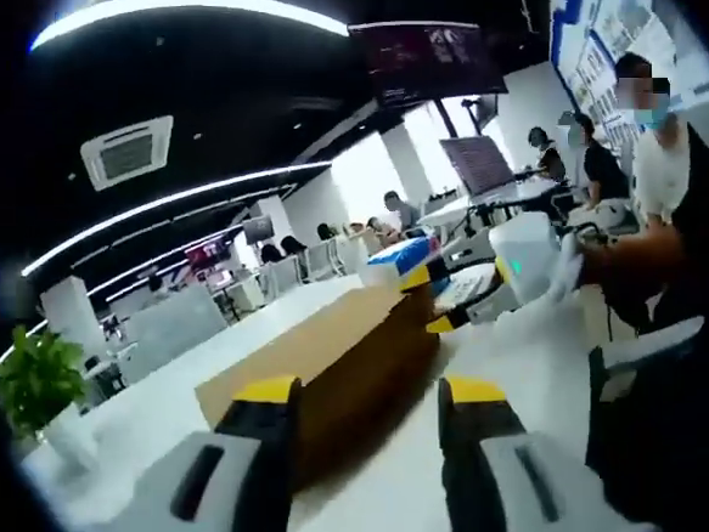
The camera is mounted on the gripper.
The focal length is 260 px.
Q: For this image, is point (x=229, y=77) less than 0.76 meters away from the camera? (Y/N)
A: N.
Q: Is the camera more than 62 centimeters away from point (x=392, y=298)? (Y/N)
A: N.
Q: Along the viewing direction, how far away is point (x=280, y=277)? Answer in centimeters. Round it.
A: 258 centimeters.
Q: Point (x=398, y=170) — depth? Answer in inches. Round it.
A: 168 inches.
